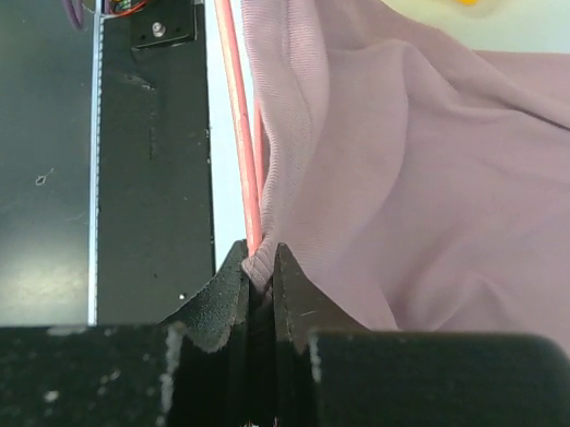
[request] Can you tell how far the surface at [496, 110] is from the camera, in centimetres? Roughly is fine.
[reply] approximately 36cm
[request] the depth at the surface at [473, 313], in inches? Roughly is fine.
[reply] approximately 14in
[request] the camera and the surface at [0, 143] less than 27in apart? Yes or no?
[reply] yes
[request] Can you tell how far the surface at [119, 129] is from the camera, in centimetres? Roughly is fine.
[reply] approximately 43cm
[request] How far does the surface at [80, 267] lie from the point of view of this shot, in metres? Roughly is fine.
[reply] approximately 0.41m
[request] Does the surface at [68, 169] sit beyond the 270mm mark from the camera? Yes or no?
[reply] yes
